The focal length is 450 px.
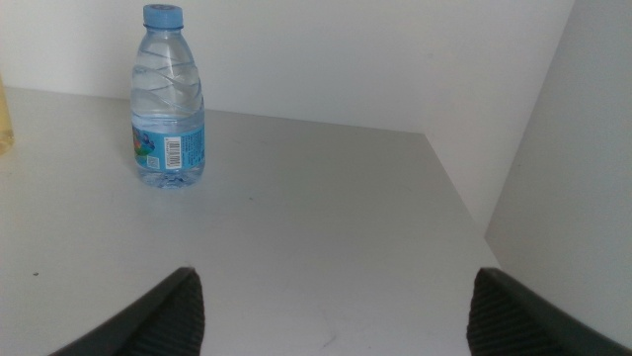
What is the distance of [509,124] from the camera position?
67.0cm

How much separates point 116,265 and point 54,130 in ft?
0.915

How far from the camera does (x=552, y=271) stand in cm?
57.4

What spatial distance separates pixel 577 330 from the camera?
83mm

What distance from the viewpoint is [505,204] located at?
27.99 inches

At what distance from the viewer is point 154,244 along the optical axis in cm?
36.7

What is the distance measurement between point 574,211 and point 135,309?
1.894ft

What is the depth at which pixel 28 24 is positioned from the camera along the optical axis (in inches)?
22.43

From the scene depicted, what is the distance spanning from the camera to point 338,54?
60.7cm

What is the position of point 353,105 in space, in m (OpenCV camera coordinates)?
(0.063, -0.108, 0.645)

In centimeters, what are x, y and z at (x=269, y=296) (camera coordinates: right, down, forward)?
(-3.0, 8.5, 32.9)

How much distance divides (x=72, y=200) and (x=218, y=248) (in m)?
0.150

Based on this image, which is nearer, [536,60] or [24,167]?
[24,167]

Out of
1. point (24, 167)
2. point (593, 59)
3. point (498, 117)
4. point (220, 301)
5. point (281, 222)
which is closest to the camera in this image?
point (220, 301)

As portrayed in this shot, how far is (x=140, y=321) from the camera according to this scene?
0.087 metres

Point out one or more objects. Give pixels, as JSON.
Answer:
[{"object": "water bottle", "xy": [168, 109]}]

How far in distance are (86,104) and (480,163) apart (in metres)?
0.586

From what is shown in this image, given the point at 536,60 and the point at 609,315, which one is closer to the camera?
the point at 609,315
